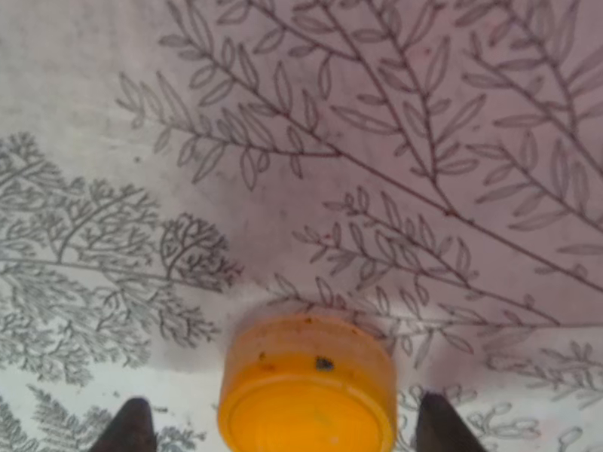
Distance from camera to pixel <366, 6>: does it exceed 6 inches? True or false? false
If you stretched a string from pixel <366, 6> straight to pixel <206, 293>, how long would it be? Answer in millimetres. approx. 51 millimetres
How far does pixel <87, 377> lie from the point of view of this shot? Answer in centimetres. approx. 10.7 centimetres
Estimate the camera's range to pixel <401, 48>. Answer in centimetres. approx. 6.3 centimetres
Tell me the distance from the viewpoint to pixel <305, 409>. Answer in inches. approx. 3.3 inches
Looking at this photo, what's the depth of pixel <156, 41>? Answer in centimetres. approx. 6.1 centimetres
